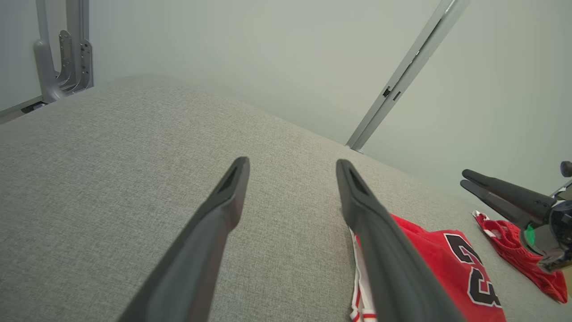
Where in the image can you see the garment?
[447, 263]

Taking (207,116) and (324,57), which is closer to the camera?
(207,116)

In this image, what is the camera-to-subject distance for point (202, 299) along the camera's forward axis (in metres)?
0.062

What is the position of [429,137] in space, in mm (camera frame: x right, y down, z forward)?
(524, -74, 794)

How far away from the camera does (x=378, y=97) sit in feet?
2.387

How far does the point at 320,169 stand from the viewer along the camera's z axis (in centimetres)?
36.5

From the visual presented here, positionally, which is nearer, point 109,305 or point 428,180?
point 109,305

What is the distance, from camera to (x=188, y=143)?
0.945ft

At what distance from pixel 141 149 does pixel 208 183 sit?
0.288 ft

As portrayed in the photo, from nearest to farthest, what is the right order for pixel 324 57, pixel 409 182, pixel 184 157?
pixel 184 157, pixel 409 182, pixel 324 57

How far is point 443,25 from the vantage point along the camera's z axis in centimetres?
59.1

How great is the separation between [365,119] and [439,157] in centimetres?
34.4

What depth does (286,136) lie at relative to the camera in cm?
41.5

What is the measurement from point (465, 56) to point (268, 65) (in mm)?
591

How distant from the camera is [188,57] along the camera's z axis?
0.668 metres

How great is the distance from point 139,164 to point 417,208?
43.6 cm

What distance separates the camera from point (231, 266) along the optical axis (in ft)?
0.646

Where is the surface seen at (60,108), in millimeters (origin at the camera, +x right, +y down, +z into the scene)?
(-273, -61, 255)
